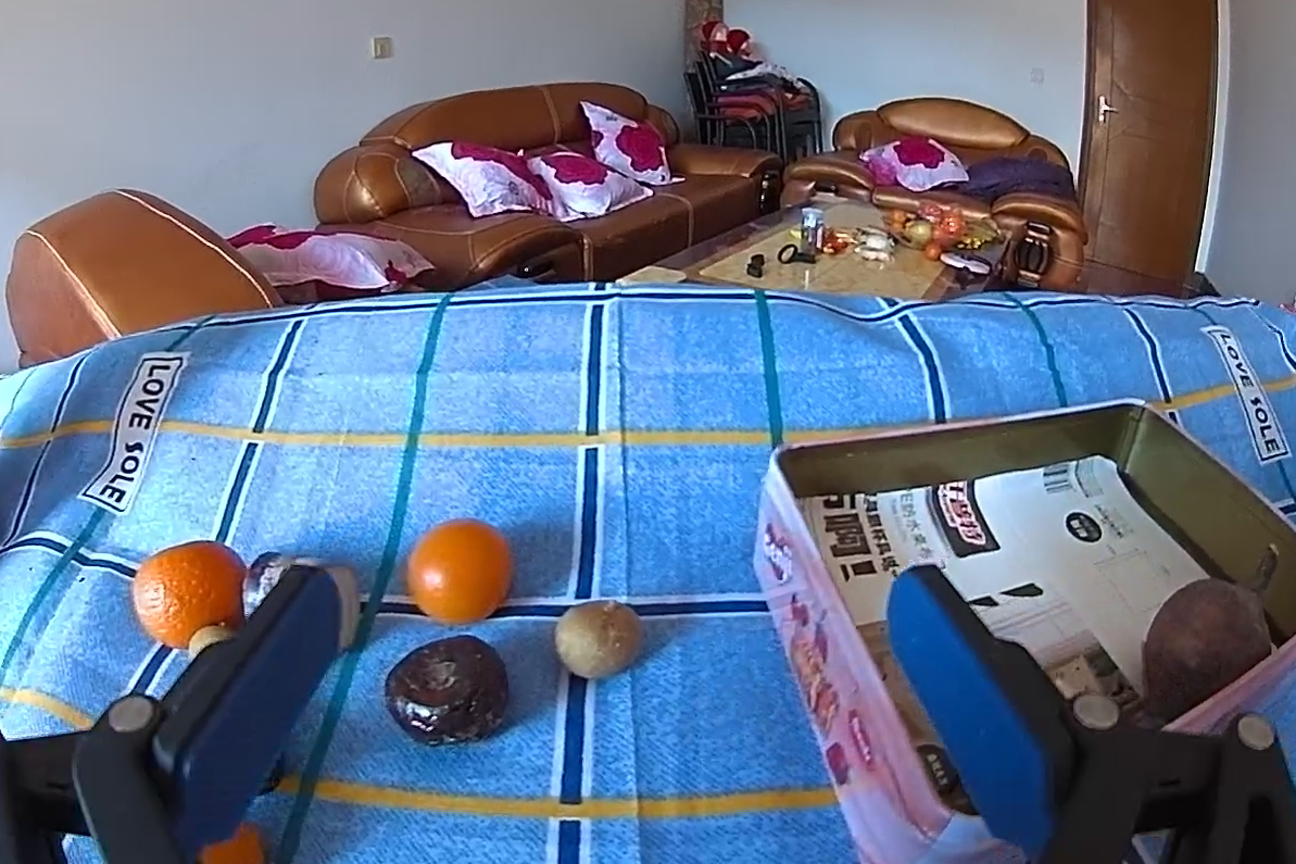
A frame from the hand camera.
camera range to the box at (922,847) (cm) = 10.5
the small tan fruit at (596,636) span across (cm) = 2.6
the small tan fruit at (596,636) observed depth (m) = 0.191
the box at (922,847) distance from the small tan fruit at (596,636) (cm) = 11.4
